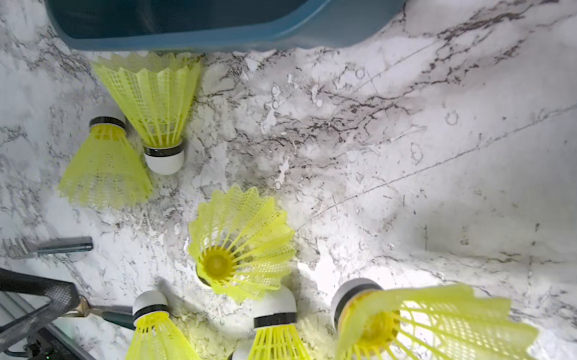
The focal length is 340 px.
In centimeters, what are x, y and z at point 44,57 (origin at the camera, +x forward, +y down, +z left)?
(43.2, -12.5, 26.6)

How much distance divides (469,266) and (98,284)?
38.6cm

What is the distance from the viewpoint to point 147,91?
231 millimetres

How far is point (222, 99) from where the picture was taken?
252 mm

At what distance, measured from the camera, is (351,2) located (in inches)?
4.98

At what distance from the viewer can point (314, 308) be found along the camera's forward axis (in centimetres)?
21.0

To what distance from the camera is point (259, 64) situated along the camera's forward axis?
0.748 ft

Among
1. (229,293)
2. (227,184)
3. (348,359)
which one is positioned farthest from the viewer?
(227,184)

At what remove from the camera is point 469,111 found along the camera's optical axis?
5.83 inches

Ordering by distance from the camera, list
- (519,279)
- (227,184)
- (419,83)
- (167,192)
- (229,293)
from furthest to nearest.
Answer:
(167,192) > (227,184) > (229,293) > (419,83) > (519,279)

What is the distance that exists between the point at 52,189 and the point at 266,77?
13.93 inches

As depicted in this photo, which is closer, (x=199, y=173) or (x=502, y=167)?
(x=502, y=167)

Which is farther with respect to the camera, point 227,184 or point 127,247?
point 127,247

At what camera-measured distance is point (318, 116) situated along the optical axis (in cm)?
20.1

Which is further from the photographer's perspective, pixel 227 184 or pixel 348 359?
pixel 227 184

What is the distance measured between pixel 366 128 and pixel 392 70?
0.03 metres

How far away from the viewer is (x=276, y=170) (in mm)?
224

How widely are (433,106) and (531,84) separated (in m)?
0.04

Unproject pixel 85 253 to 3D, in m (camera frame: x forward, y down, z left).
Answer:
(0.410, 0.079, 0.221)

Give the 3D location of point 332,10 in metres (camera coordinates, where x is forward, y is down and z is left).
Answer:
(0.125, -0.056, -0.016)

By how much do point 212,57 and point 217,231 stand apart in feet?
0.38

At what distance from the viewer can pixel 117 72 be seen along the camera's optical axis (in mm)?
226

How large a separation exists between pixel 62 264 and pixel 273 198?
14.16 inches
